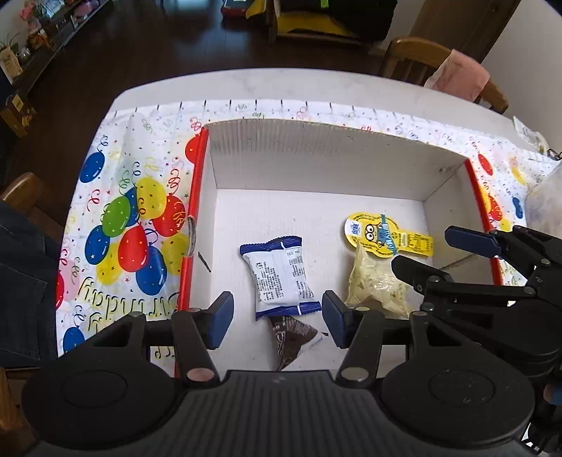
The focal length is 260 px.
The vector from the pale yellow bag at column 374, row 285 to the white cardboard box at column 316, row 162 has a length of 5.3in.
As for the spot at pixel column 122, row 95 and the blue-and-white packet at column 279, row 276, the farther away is the spot at pixel column 122, row 95.
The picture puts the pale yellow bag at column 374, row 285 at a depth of 9.3in.
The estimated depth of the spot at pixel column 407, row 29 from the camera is 56.5in.
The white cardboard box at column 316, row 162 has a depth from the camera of 10.2in.
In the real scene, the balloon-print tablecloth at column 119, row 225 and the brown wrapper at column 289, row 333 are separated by 9.0in, point to point.
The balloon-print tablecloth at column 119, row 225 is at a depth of 10.7in.
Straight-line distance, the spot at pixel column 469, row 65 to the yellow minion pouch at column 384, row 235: 27.6in.
